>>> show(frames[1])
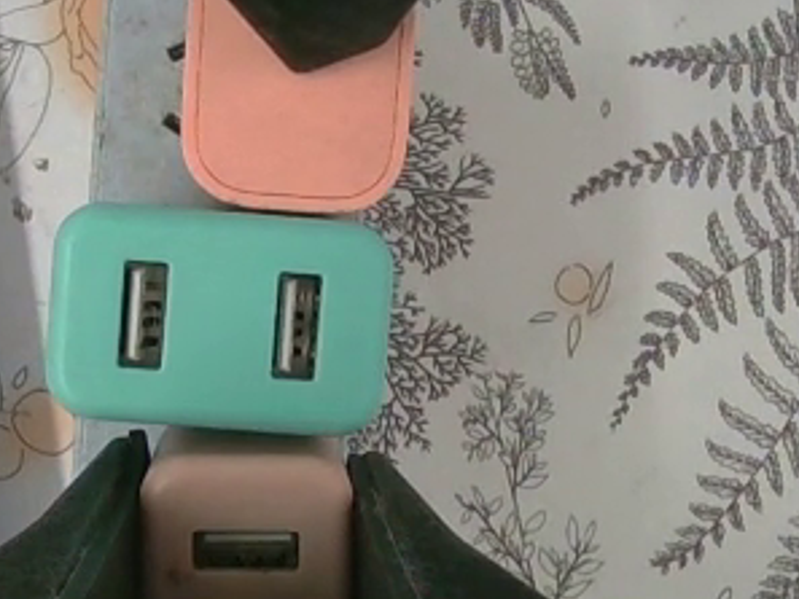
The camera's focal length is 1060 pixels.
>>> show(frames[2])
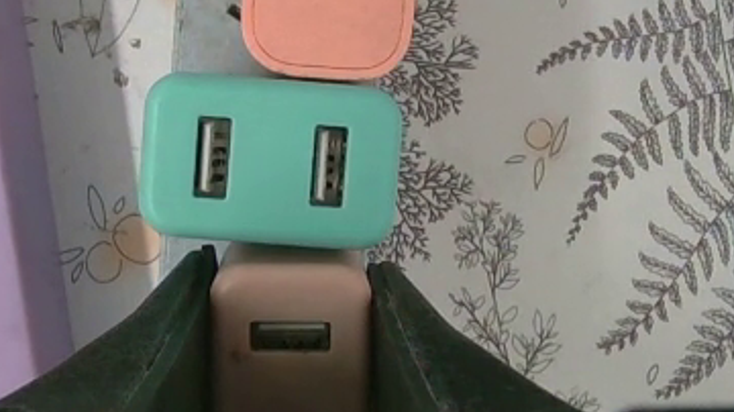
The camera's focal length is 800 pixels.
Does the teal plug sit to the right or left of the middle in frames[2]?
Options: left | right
left
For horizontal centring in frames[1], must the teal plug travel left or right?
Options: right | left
right
